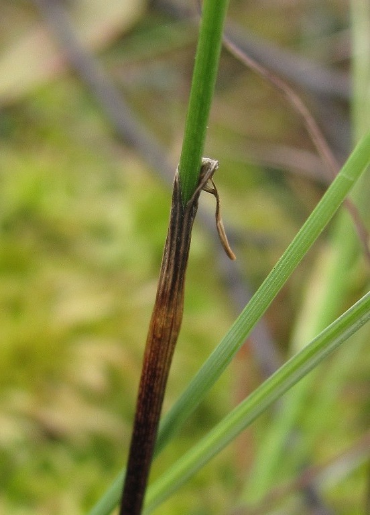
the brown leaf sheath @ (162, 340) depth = 8 cm
